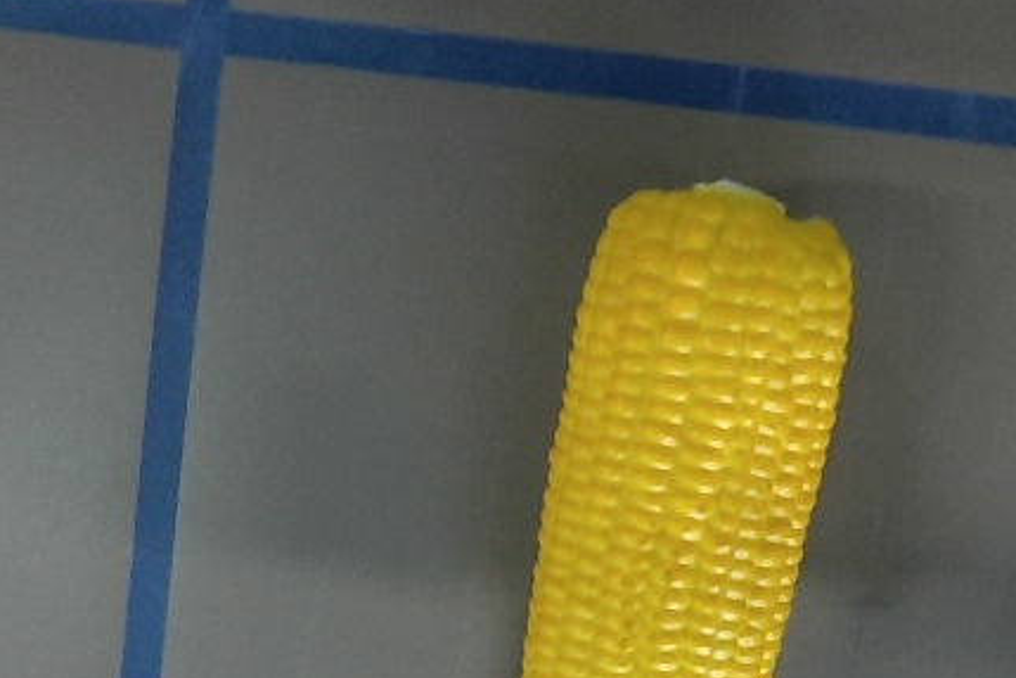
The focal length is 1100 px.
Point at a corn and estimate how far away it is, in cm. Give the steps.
Pixel: (683, 657)
Endpoints: (531, 591), (782, 638)
Size in pixels = √((782 − 531)² + (638 − 591)²) = 255 px
Physical size ≈ 4.8 cm
Distance = focal length × physical size ÷ size in pixels = 1100 × 4.8 ÷ 255 = 20.7 cm
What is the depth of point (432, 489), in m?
0.241
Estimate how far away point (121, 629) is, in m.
0.252
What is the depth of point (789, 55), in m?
0.224
